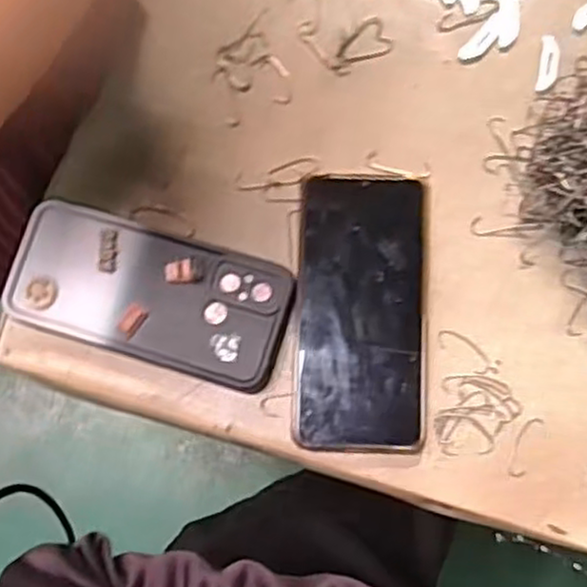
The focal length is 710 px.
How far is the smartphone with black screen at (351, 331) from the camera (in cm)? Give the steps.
Opposite edges: (363, 176), (358, 451)
Real size ~ 16.6 cm
Size in the image = sqrt((363 - 358)**2 + (451 - 176)**2) = 275 px
Distance = focal length * real size / size in the image = 710 * 16.6 / 275 = 42.9 cm
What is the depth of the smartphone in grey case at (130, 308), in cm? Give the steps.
Opposite edges: (18, 252), (282, 336)
Real size ~ 17.1 cm
Size in the image = sqrt((282 - 18)**2 + (336 - 252)**2) = 277 px
Distance = focal length * real size / size in the image = 710 * 17.1 / 277 = 43.8 cm
